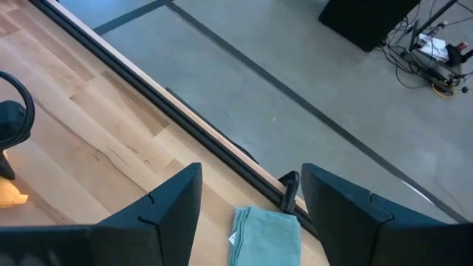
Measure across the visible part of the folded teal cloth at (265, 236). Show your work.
Real span ≈ 12.3 cm
Edge pixels: (230, 236), (301, 236)
Span in pixels = 301 - 230 = 71 px
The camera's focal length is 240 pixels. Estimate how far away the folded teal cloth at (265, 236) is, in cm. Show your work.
Depth = focal length * real span / span in pixels = 240 * 12.3 / 71 = 41.6 cm
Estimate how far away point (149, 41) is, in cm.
169.3
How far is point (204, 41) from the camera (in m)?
1.840
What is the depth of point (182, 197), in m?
0.075
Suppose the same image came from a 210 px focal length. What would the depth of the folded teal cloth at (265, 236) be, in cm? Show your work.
Depth = focal length * real span / span in pixels = 210 * 12.3 / 71 = 36.4 cm
